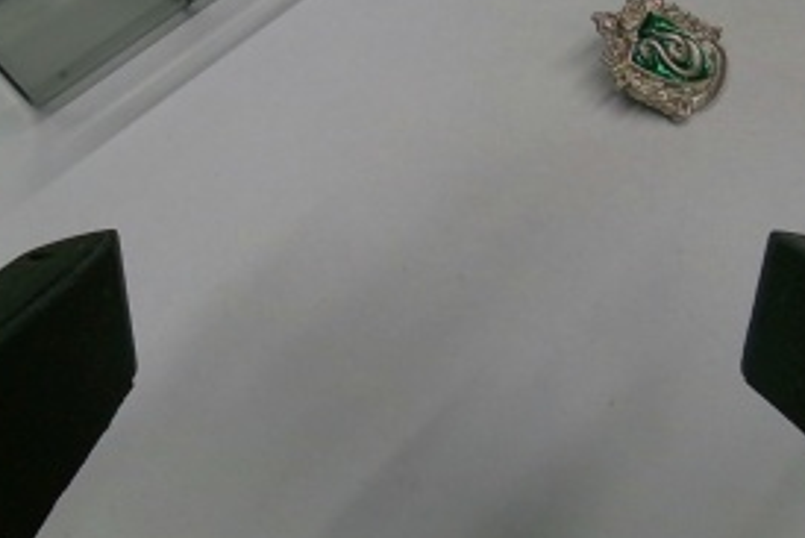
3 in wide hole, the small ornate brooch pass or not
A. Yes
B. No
A
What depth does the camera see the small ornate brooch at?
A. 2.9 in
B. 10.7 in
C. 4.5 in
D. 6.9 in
D
